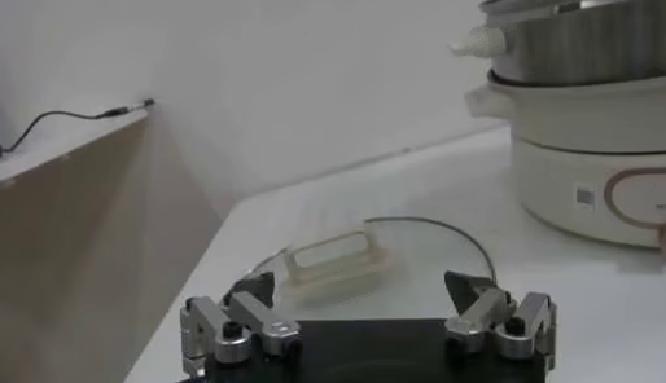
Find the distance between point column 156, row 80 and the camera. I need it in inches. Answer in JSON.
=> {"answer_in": 30.1}
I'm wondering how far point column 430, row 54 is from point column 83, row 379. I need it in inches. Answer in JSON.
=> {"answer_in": 42.0}
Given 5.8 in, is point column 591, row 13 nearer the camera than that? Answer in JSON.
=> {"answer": false}
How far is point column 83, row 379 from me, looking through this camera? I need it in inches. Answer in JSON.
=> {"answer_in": 40.3}
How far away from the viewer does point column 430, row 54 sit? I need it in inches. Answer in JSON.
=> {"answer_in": 28.3}
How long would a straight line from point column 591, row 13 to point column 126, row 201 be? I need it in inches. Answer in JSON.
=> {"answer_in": 32.5}
